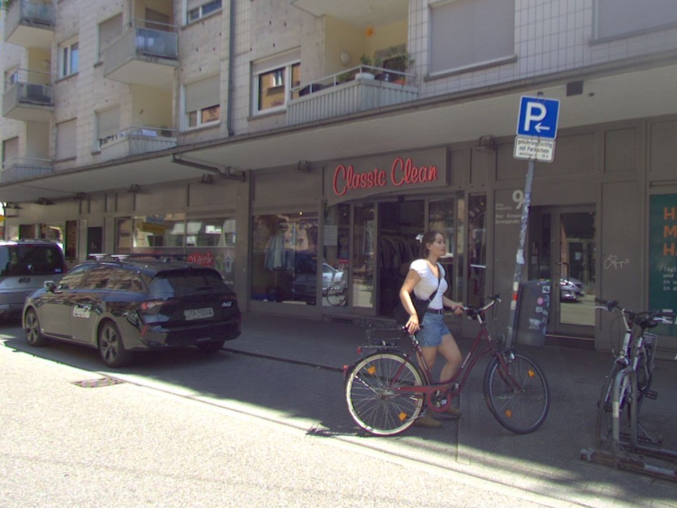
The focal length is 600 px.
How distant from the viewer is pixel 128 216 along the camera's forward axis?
18702mm

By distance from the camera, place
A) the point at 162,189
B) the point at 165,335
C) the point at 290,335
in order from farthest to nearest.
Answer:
the point at 162,189 > the point at 290,335 > the point at 165,335

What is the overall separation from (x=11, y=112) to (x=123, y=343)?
56.8 ft

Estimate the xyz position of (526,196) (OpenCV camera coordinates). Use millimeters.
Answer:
(3095, -922, 9754)

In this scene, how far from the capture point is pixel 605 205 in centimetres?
928

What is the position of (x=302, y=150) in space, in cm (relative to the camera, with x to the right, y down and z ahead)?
(-70, -199, 1198)

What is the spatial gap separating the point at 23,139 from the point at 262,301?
579 inches

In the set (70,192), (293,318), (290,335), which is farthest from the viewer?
(70,192)

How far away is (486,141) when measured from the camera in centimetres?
1021

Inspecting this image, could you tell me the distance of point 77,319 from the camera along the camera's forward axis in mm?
9011

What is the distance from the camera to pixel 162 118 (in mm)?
18441

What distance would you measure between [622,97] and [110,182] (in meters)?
14.1

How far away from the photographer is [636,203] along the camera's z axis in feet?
28.0

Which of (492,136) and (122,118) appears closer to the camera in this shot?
(492,136)

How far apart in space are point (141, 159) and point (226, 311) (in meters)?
7.06

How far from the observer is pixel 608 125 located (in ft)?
28.9

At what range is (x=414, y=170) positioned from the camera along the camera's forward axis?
11137 millimetres

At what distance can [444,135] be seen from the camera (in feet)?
33.5

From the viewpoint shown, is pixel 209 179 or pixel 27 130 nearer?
pixel 209 179

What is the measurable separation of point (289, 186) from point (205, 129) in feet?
10.9

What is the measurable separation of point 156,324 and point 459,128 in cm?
551

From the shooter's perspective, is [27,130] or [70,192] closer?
[70,192]

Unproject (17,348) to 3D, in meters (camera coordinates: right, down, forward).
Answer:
(-5.44, 1.56, 10.53)
